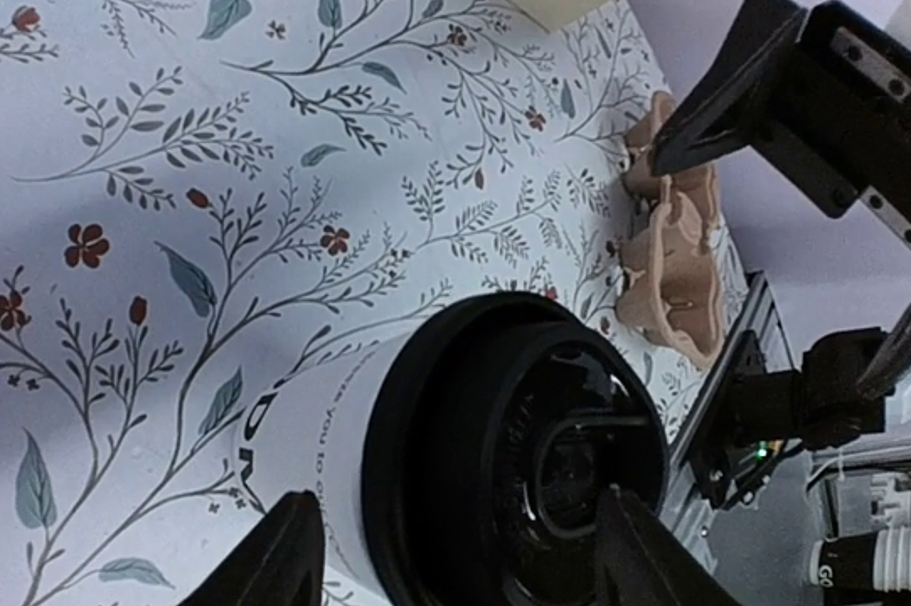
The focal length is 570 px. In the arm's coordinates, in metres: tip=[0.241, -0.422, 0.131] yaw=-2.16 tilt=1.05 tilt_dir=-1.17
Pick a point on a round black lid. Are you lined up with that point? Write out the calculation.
Round black lid: pixel (509, 413)
Spot straight below the gripper: (456, 518)
Error right in the image: about 0.011 m
Error up in the image: about 0.019 m
Image right, in the arm's axes = (cos(yaw), sin(yaw)) = (cos(-2.16), sin(-2.16)) = (-0.556, -0.831)
Image up, in the arm's axes = (-sin(yaw), cos(yaw)) = (0.831, -0.556)
Move = error right * image right + error up * image up = 0.011 * (-0.556, -0.831) + 0.019 * (0.831, -0.556) = (0.010, -0.020) m
Target = tip + move = (0.241, -0.422) + (0.010, -0.020) = (0.251, -0.442) m
Distance to move = sqrt(0.010^2 + (-0.020)^2) = 0.022 m
Lined up (within 0.02 m)? 0.022 >= 0.02, so no
